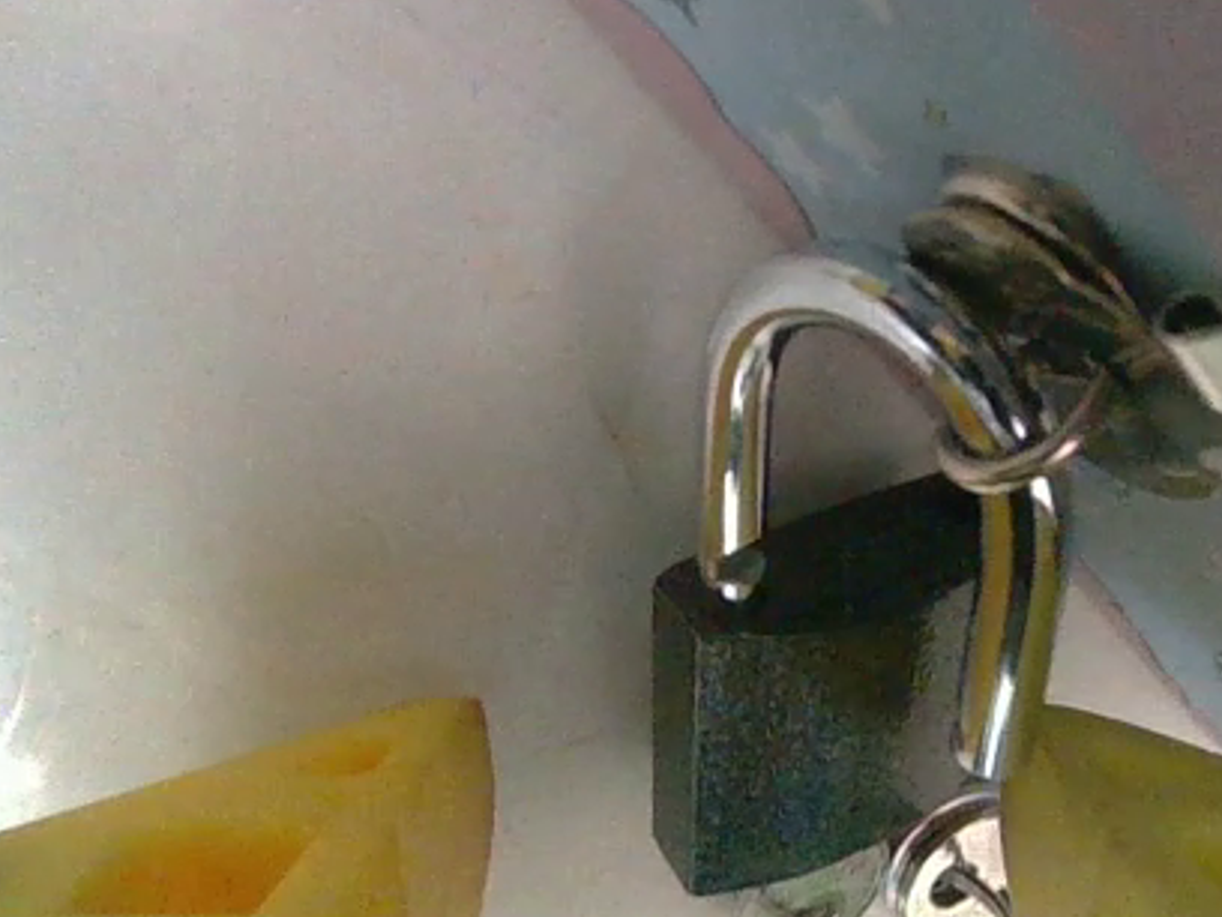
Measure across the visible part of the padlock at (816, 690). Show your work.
Actual size ~ 3.0 cm
Edges: (816, 513), (816, 867)
Apparent size = 867 - 513 = 354 px
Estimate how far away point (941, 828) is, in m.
0.102
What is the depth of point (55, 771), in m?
0.089
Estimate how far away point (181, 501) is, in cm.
8.8
